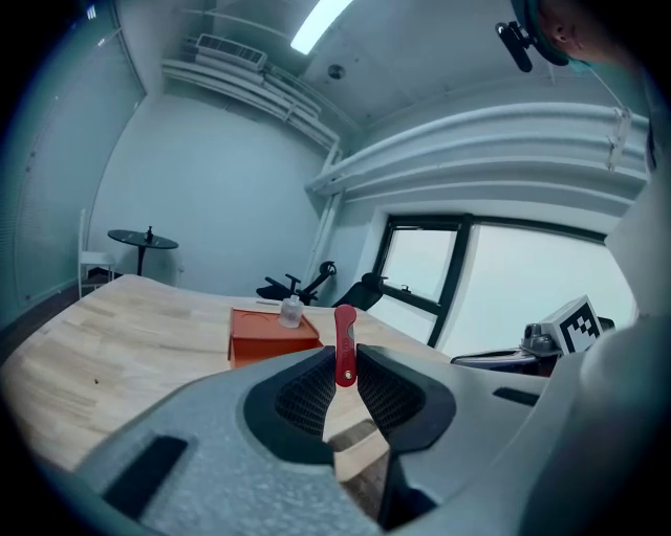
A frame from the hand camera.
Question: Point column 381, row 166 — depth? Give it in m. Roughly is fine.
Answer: 1.31 m.

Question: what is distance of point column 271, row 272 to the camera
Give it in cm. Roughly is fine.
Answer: 223 cm.

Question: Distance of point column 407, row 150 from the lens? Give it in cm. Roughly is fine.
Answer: 104 cm.

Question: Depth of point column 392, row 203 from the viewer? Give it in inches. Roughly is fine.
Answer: 62 in.

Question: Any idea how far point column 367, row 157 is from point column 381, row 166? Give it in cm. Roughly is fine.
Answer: 17 cm.

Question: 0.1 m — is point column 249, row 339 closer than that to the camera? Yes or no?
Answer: No.

